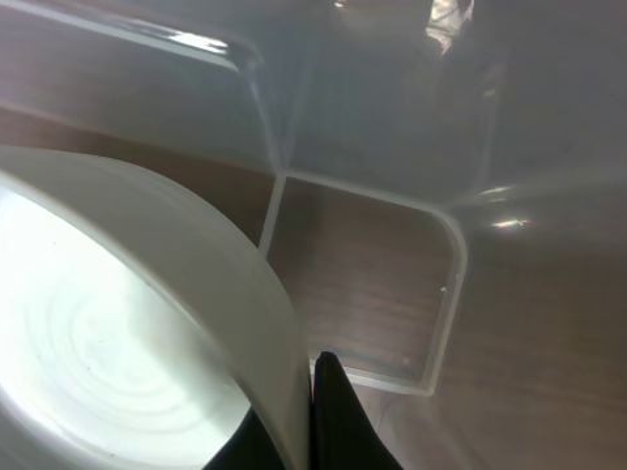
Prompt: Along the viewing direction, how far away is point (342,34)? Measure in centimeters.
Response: roughly 16 centimeters

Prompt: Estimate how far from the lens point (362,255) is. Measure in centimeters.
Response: roughly 16 centimeters

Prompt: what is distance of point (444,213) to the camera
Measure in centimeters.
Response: roughly 17 centimeters

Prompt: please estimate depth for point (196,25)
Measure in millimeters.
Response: roughly 153 millimeters

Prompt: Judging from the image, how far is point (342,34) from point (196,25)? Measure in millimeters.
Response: roughly 54 millimeters

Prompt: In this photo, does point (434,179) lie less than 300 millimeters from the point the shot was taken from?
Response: yes

